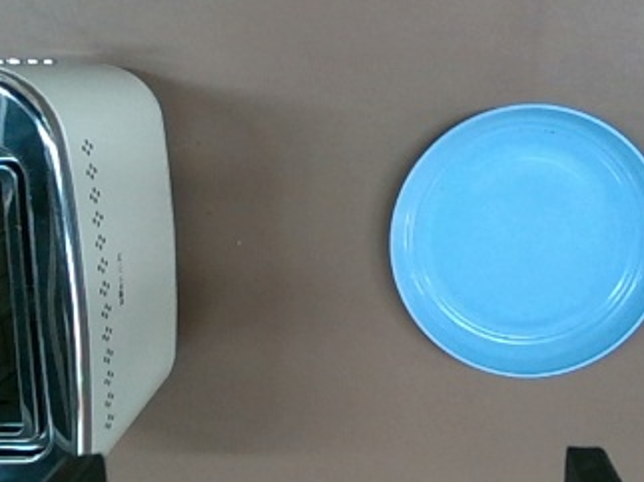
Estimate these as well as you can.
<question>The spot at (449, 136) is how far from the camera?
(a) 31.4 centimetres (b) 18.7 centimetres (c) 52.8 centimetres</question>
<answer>(c)</answer>
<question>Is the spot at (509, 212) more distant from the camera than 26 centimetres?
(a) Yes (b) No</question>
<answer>(a)</answer>
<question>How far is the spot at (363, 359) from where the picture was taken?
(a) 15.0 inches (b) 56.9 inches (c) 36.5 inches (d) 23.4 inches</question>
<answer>(d)</answer>
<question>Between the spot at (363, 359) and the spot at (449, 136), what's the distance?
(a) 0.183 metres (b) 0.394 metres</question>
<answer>(a)</answer>
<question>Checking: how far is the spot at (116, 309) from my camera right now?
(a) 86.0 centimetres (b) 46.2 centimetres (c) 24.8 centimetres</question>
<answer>(b)</answer>
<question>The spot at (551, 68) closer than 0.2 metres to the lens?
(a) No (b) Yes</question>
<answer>(a)</answer>
